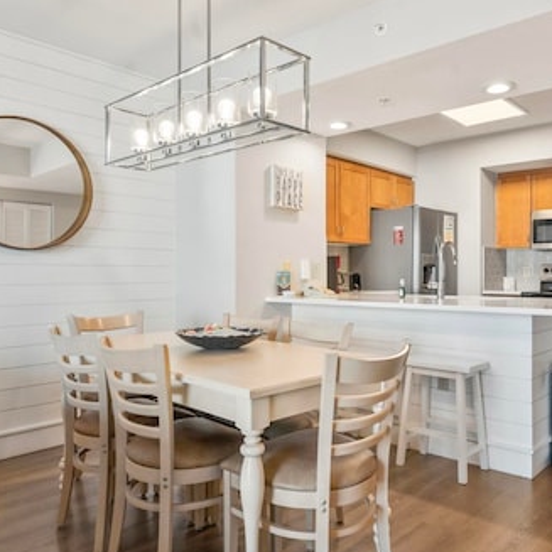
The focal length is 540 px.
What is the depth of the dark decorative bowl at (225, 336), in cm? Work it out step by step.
Endpoints: (176, 333), (263, 333)
Real size ≈ 39.5 cm
Size in the image = 263 - 176 = 87 px
Distance = focal length * real size / size in the image = 540 * 39.5 / 87 = 245.2 cm
